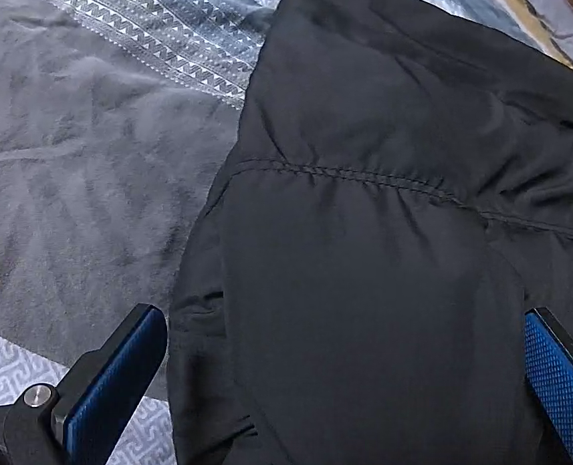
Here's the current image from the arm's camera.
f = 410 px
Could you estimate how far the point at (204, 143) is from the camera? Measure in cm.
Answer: 19.8
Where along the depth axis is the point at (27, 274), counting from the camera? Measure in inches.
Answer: 5.2
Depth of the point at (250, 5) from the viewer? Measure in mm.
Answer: 254
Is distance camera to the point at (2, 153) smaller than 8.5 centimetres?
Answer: No
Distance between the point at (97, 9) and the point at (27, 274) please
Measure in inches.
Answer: 5.7
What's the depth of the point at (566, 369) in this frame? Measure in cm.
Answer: 7.4
